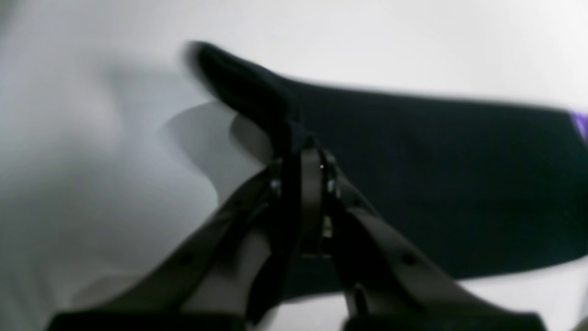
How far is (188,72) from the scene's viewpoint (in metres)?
0.19

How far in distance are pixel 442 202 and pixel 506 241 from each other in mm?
64

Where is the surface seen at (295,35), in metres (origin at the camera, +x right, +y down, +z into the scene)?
(-0.003, -0.110, 0.208)

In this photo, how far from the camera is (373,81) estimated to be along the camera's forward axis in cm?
21.3

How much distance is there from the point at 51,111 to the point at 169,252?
4.95 inches

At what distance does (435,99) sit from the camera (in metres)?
0.21

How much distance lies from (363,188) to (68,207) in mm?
201

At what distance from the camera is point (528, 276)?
199 mm

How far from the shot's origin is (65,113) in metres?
0.17

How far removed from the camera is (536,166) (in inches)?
8.32

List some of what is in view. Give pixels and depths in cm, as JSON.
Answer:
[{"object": "T-shirt", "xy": [436, 174], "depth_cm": 19.5}]

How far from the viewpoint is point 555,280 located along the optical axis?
0.21 metres

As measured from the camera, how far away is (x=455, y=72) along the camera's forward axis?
0.751 ft

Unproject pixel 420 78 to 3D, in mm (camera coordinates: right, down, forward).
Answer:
(108, -80, 222)

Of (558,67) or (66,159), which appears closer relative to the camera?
(66,159)

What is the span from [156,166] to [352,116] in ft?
0.48
